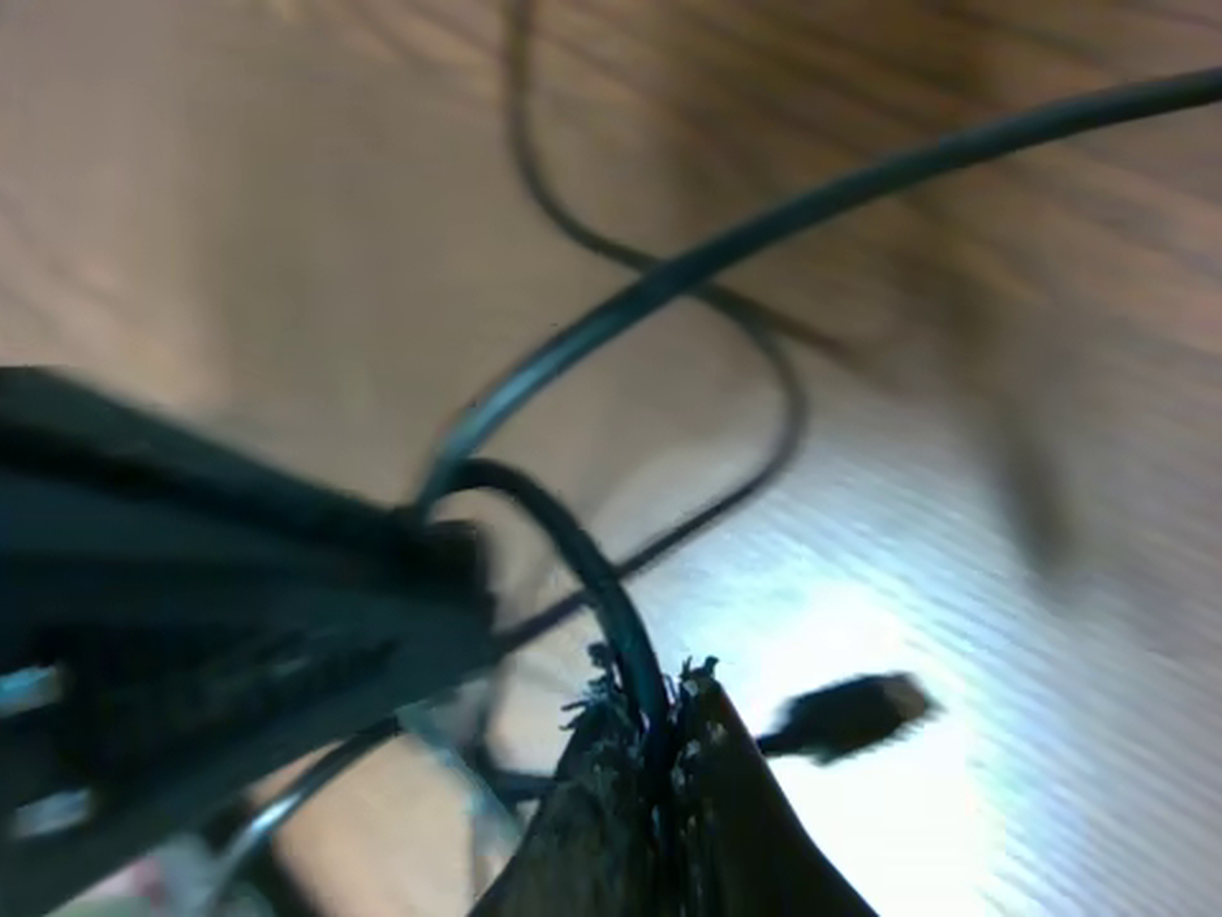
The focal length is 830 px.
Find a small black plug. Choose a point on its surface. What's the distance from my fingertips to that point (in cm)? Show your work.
Where the fingertips would meet: at (629, 758), depth: about 9.5 cm
Small black plug: at (856, 722), depth: about 24.4 cm
Ahead = object depth - fingertip depth = 24.4 - 9.5 = 14.9 cm
Right of the fingertips: about 6.7 cm
Down from the fingertips: about 4.4 cm
Total distance = sqrt(ahead^2 + right^2 + down^2) = sqrt(14.9^2 + 6.7^2 + 4.4^2) = 16.9 cm
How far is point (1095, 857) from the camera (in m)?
0.209
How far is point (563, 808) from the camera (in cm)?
7.0
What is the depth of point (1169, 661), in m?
0.198
